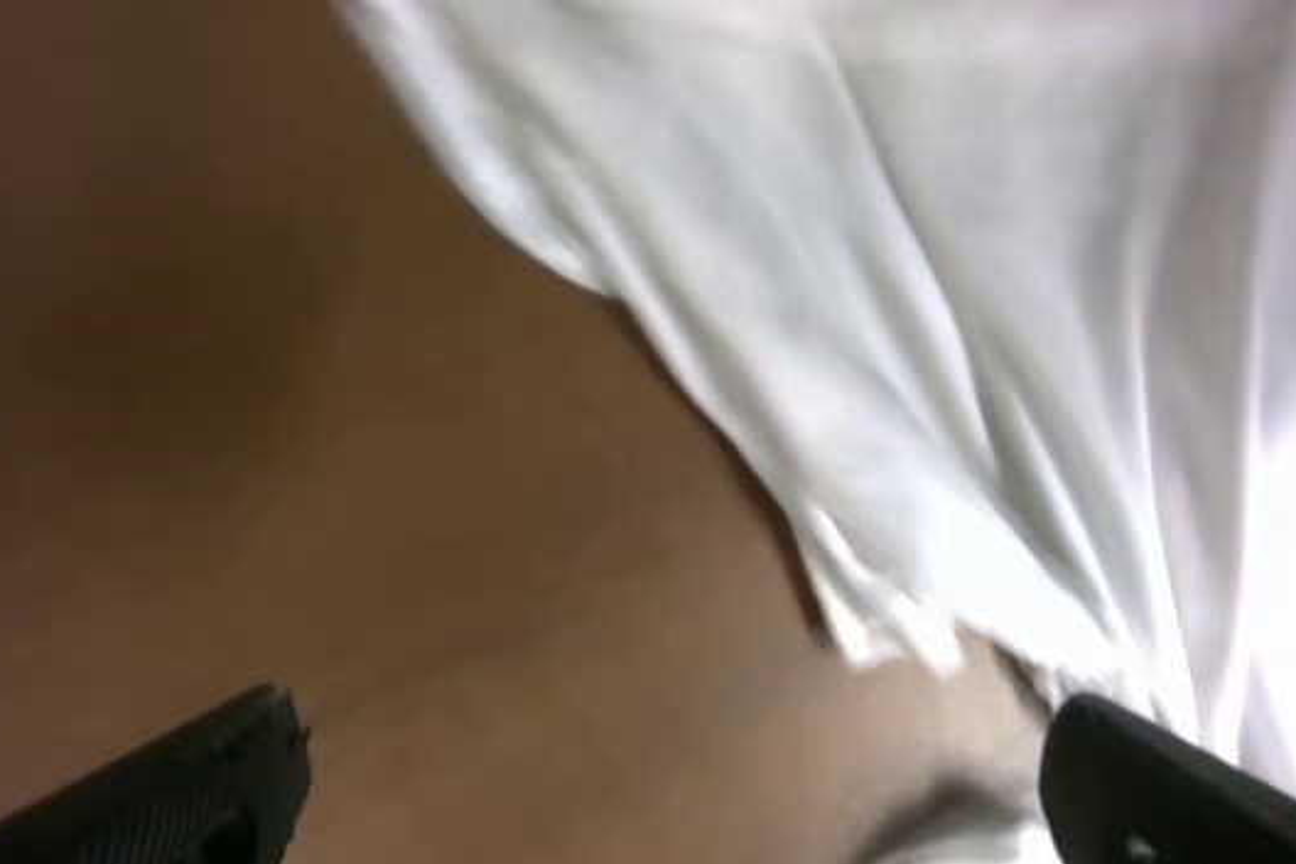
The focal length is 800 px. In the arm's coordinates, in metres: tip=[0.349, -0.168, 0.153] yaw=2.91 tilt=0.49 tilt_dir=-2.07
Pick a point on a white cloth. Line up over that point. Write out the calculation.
White cloth: at (1027, 249)
Where the gripper would land: (600, 568)
Offset right in the image ≈ 0.150 m
Offset up in the image ≈ 0.113 m
Image right, in the arm's axes = (cos(yaw), sin(yaw)) = (cos(2.91), sin(2.91)) = (-0.973, 0.230)
Image up, in the arm's axes = (-sin(yaw), cos(yaw)) = (-0.230, -0.973)
Move = offset right × image right + offset up × image up = 0.150 × (-0.973, 0.230) + 0.113 × (-0.230, -0.973) = (-0.172, -0.075) m
New position = tip + move = (0.349, -0.168) + (-0.172, -0.075) = (0.177, -0.243) m
Length of the move = √((-0.172)² + (-0.075)²) = 0.188 m
Lined up to begin with (within 0.02 m)? 0.188 ≥ 0.02, so no
